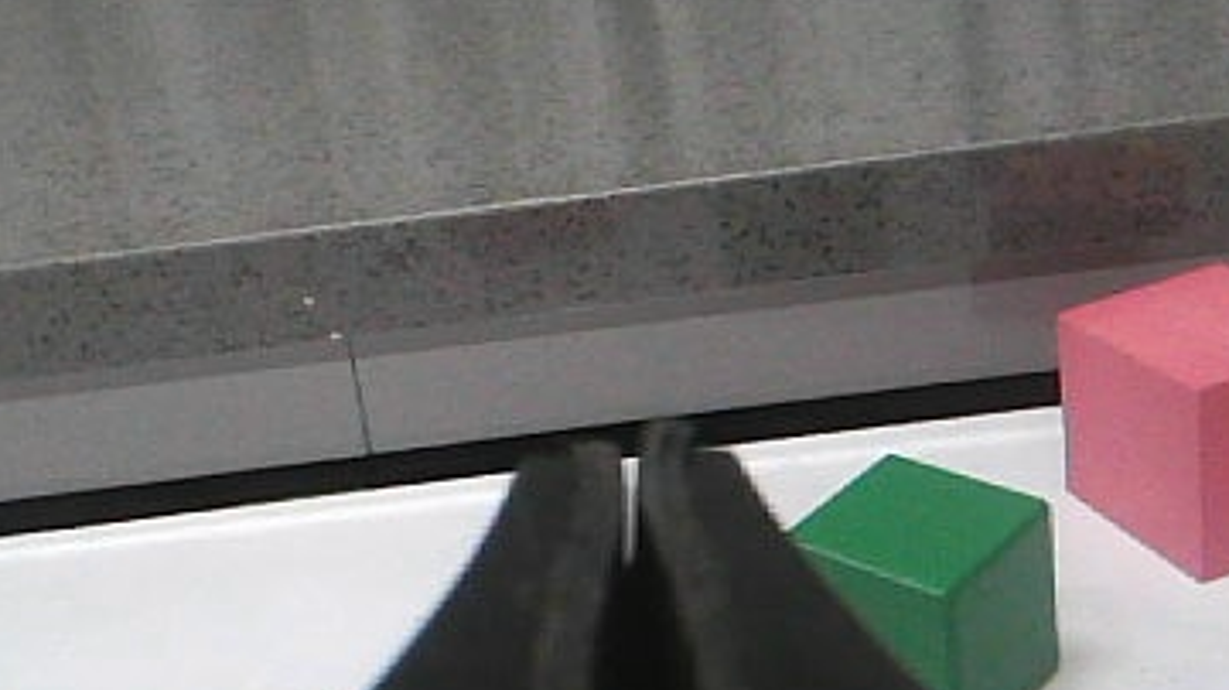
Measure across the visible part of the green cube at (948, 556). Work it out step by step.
True span ≈ 6.6 cm
Edges: (867, 470), (1054, 669)
Apparent span = sqrt((1054 - 867)^2 + (669 - 470)^2) = 273 px
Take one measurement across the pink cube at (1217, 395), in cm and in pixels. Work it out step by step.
True span ≈ 9.0 cm
Edges: (1217, 264), (1217, 575)
Apparent span = 575 - 264 = 311 px
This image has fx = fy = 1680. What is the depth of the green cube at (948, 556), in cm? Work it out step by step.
Depth = focal length * true span / apparent span = 1680 * 6.6 / 273 = 40.6 cm
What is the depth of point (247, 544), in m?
0.55
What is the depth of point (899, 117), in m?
0.57
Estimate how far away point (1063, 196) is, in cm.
53.3
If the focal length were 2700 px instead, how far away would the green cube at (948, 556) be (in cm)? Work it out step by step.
Depth = focal length * true span / apparent span = 2700 * 6.6 / 273 = 65.3 cm
